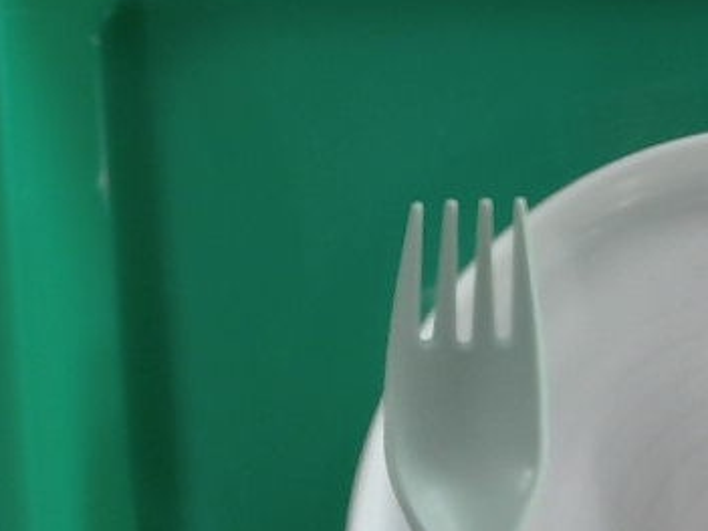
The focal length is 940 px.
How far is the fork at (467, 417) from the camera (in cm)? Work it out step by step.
True size ≈ 2.5 cm
Opposite edges: (385, 423), (542, 413)
Apparent size = √((542 - 385)² + (423 - 413)²) = 157 px
Distance from the camera = focal length × true size / apparent size = 940 × 2.5 / 157 = 15.0 cm
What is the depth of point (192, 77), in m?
0.209
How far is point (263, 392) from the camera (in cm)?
20.8
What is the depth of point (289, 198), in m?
0.210
